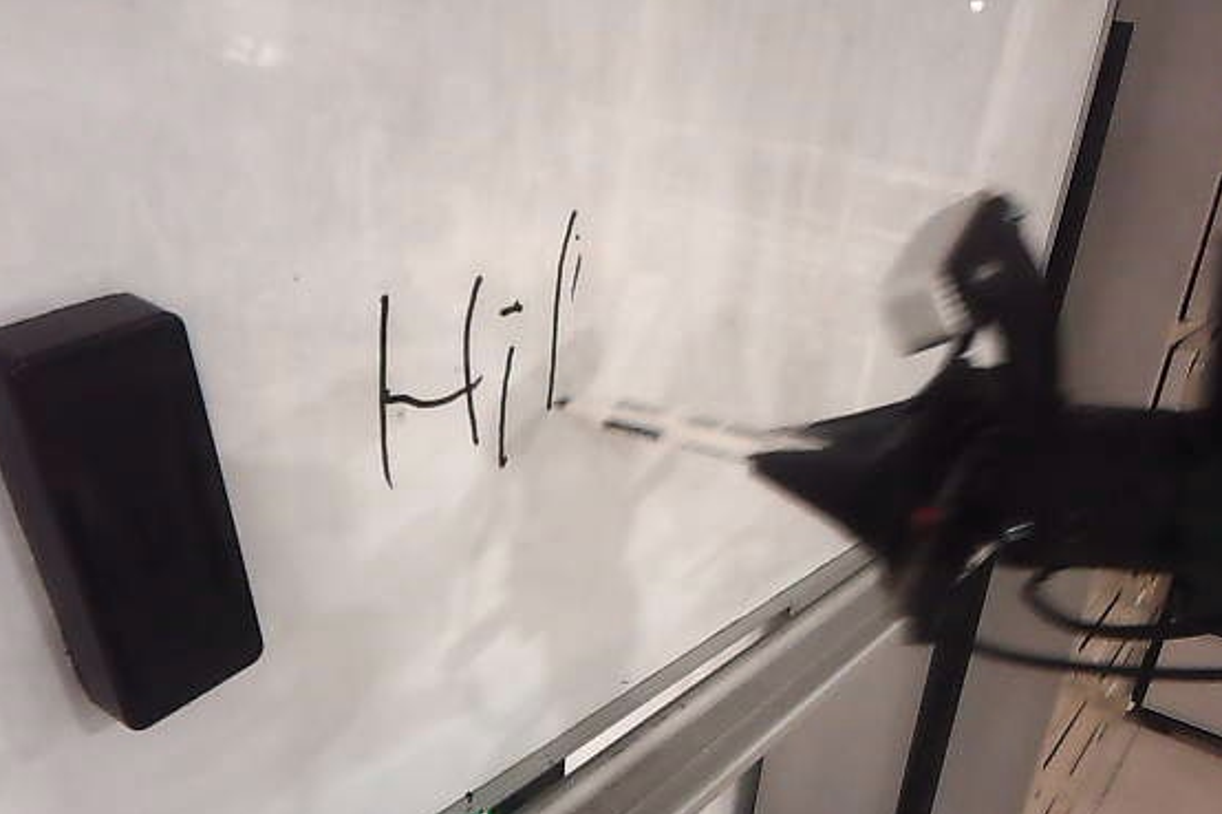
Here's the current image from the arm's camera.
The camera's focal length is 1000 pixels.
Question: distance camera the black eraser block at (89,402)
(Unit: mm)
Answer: 262mm

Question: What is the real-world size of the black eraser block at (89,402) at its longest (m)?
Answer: 0.126m

